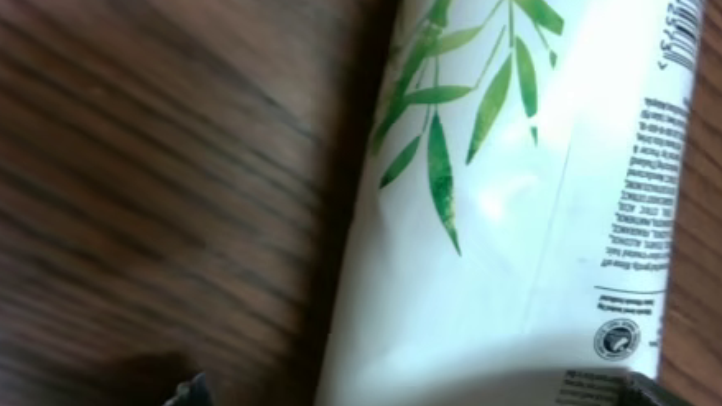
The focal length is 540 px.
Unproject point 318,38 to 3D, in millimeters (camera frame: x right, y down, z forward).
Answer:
(-8, -33, 108)

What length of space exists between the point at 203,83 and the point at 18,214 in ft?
0.125

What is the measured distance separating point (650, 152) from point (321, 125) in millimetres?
62

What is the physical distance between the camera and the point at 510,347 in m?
0.085

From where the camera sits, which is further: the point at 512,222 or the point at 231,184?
the point at 231,184

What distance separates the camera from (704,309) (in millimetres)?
156

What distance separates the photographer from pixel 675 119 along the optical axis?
8.4 cm

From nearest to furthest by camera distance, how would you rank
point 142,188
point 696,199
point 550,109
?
point 550,109 < point 142,188 < point 696,199

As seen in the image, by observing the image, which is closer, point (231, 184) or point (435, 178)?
point (435, 178)

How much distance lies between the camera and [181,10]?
100 millimetres

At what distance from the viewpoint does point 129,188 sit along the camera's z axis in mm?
100

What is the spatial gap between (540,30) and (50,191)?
0.086 meters

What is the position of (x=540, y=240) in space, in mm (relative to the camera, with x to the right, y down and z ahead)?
(29, 6, 83)

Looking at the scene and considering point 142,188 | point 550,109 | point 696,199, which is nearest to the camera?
point 550,109

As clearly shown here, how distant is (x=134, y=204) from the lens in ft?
0.330

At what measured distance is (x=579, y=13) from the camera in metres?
0.078

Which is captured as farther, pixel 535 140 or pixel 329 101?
pixel 329 101

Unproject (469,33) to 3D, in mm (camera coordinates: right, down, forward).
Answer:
(17, -26, 81)

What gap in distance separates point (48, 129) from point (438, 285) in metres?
0.071

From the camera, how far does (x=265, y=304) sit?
0.111 metres

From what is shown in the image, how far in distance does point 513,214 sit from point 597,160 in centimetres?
1.6

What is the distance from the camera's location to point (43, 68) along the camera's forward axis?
3.70 inches

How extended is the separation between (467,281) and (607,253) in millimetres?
24
